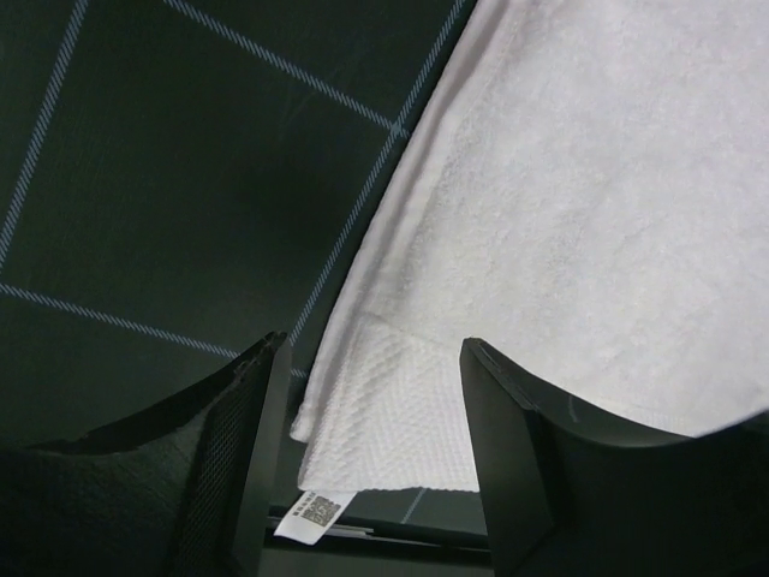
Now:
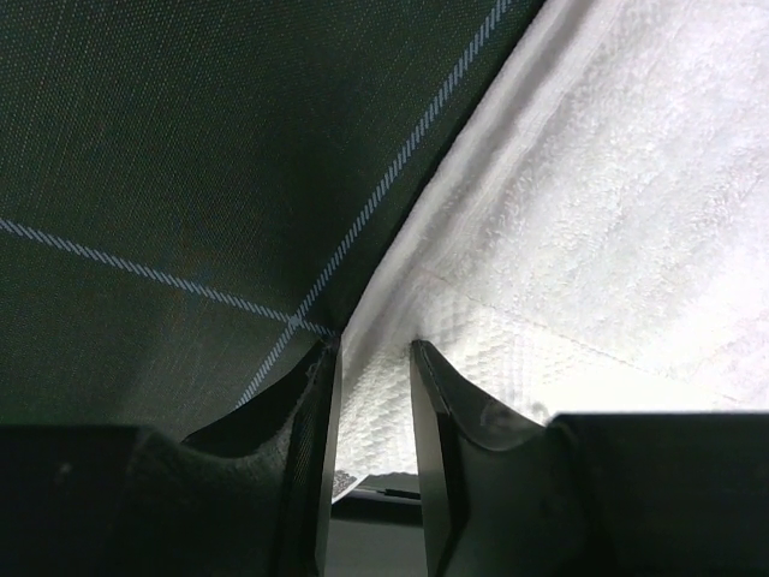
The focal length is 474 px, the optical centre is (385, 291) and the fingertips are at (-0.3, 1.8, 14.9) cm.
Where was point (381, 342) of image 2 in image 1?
[341, 372]
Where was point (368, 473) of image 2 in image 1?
[346, 492]
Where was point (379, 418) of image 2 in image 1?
[348, 441]
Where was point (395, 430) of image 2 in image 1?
[363, 450]
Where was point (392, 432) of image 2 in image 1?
[360, 451]
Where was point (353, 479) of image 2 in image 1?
[336, 506]
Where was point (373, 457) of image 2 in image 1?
[347, 476]
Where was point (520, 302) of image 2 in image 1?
[438, 331]
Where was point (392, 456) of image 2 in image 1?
[362, 473]
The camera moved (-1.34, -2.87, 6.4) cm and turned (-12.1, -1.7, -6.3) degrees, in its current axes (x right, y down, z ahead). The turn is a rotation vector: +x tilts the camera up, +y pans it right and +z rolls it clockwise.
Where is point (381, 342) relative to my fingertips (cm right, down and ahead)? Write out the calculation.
In image 1: (341, 372)
Lens distortion: small
With the camera's turn undone = (341, 372) rotated by (12.1, 1.7, 6.3) degrees = (353, 267)
Disparity in y = 267 − 342 = -75 px
Pixels from centre = 267 − 291 = -24 px
Depth = (focal length × move down − pixels from centre × move ahead) ÷ disparity = (474 × (-2.87) − (-24) × 6.4) ÷ (-75) = (-1360.38 − (-153.6)) ÷ (-75) = -1206.78 ÷ (-75) = 16.1 cm
Right of the camera = (x − centre x) × depth ÷ focal length = (381 − 385) × 16.1 ÷ 474 = -0.1 cm
Down from the camera = (y − centre y) × depth ÷ focal length = (342 − 291) × 16.1 ÷ 474 = 1.7 cm
From the fingertips = (right, down, depth) − fingertips = (-0.1, 1.7, 16.1) − (-0.3, 1.8, 14.9) = (0.2, -0.1, 1.2) cm
Between the fingers? maybe
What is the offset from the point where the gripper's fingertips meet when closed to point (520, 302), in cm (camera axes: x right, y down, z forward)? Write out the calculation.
In image 1: (438, 331)
Lens distortion: small
With the camera's turn undone = (438, 331) rotated by (12.1, 1.7, 6.3) degrees = (453, 237)
Disparity in x = 453 − 520 = -67 px
Pixels from centre = 453 − 385 = 68 px
Depth = (focal length × move right − pixels from centre × move ahead) ÷ disparity = (474 × (-1.34) − 68 × 6.4) ÷ (-67) = (-635.16 − 435.2) ÷ (-67) = -1070.36 ÷ (-67) = 16.0 cm
Right of the camera = (x − centre x) × depth ÷ focal length = (520 − 385) × 16.0 ÷ 474 = 4.6 cm
Down from the camera = (y − centre y) × depth ÷ focal length = (302 − 291) × 16.0 ÷ 474 = 0.4 cm
From the fingertips = (right, down, depth) − fingertips = (4.6, 0.4, 16.0) − (-0.3, 1.8, 14.9) = (4.9, -1.4, 1.1) cm
Between the fingers? no
